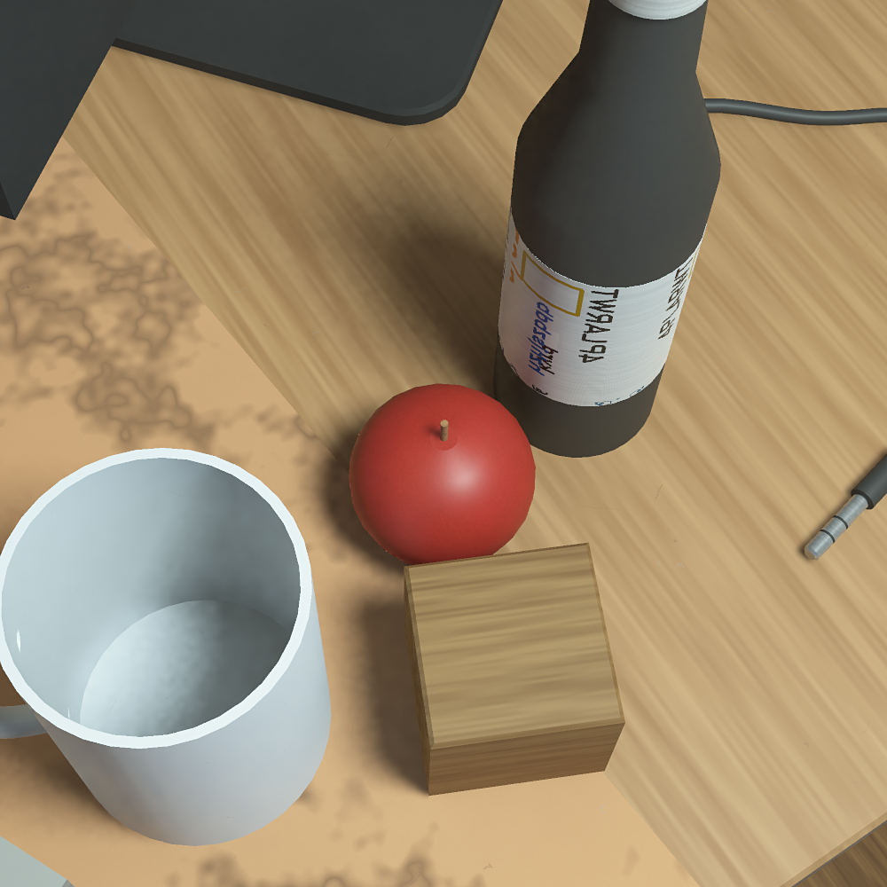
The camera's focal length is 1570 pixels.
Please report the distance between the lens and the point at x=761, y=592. Relative to the camera, the point at x=761, y=592 sits at a depth of 54.7 cm.
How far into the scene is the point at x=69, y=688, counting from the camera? The camera sees the point at x=69, y=688 at a depth of 50.0 cm.
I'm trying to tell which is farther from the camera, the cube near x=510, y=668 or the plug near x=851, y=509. Depth comparison of the cube near x=510, y=668 and the plug near x=851, y=509: the farther is the plug.
